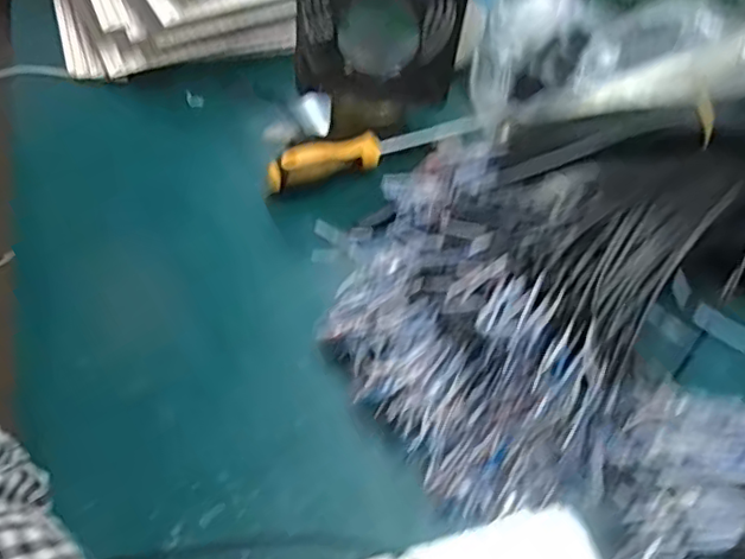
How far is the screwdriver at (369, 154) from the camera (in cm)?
54.2
